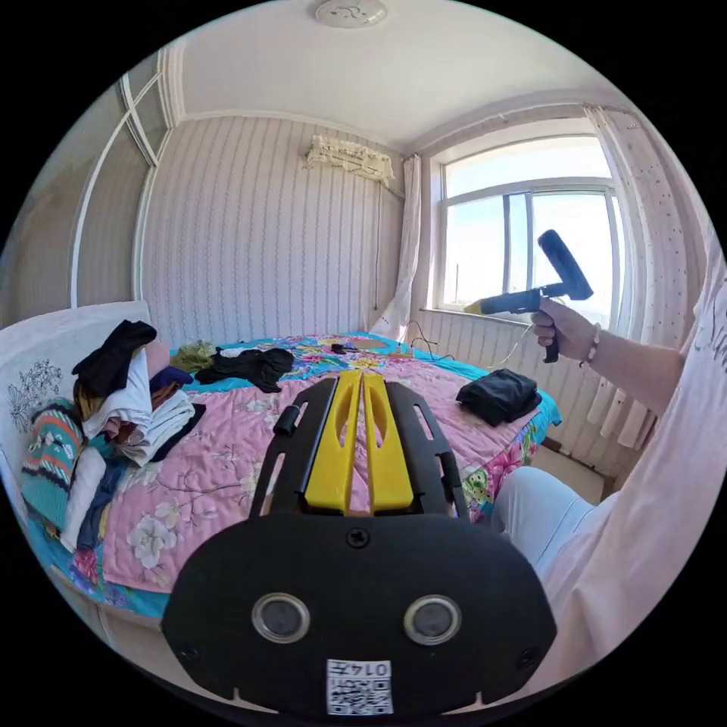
**How much farther from the viewer is the surface at (257,411) than the surface at (221,516)? No need to be exact. Reply in plain English.**
I'd say 40 centimeters.

**Give the depth of the surface at (512,507) relative to the camera. No need to be exact. Reply in plain English.**
I'd estimate 40 centimeters.

**From where this photo was taken, how far away is the surface at (369,243)? No need to be exact. Reply in plain English.**
Its depth is about 211 centimeters.

**Tell me how far into the scene the surface at (267,259) sits, measured from the camera. No need to be exact. Reply in plain English.**
Roughly 168 centimeters.

**Can you tell how far the surface at (382,313) is from the camera? No need to be exact. Reply in plain English.**
Estimated at 240 centimeters.

**Please estimate how far the surface at (267,259) lies from the surface at (257,411). No need to be exact. Reply in plain English.**
My estimate is 160 centimeters.

